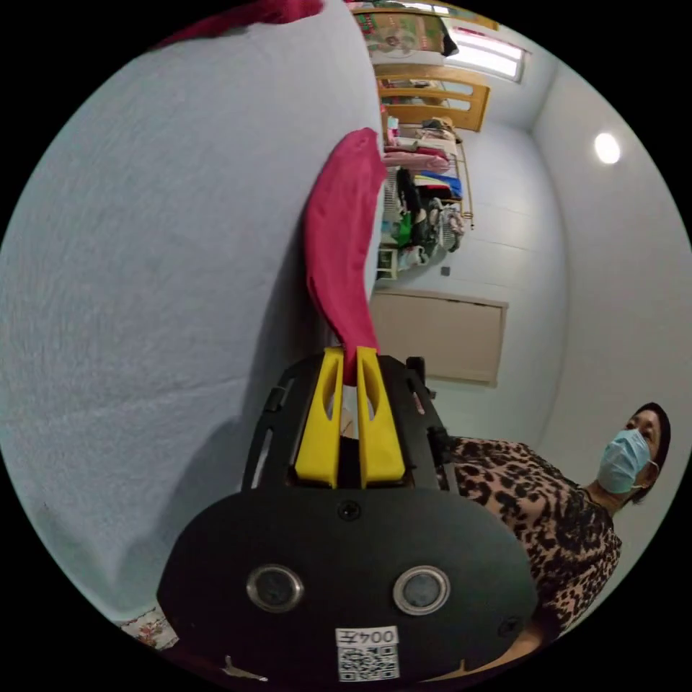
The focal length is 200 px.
How much distance separates the camera from the spot at pixel [455, 211]?
[A] 3.29 m
[B] 1.04 m
[C] 2.24 m
[D] 1.53 m
Answer: D
How far does the spot at pixel [466, 402] lie from the point of view of this shot?
[A] 2.12 m
[B] 0.53 m
[C] 1.06 m
Answer: A
What distance is the spot at pixel [499, 307] from the camera at?
[A] 1.87 m
[B] 1.20 m
Answer: A
Depth reading at the spot at pixel [453, 304]?
[A] 0.61 m
[B] 2.00 m
[C] 1.11 m
Answer: B
